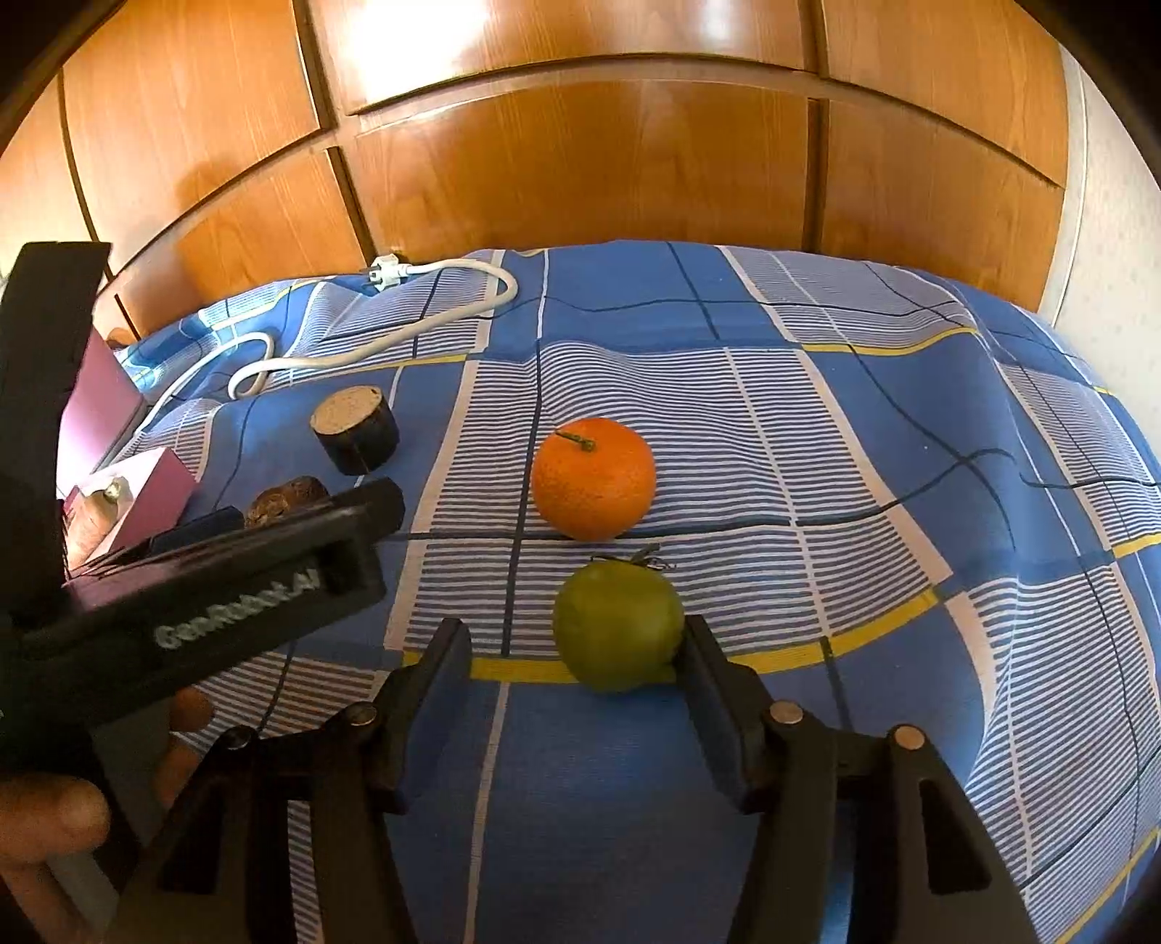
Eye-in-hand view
Operator: Viewed upside down, would the orange @ 592,480 look higher in the photo than the green fruit @ 617,625?
Robot: no
Operator: If a banner gradually covered the image from the top down, which of the orange @ 592,480 or the green fruit @ 617,625 would be hidden first?
Robot: the orange
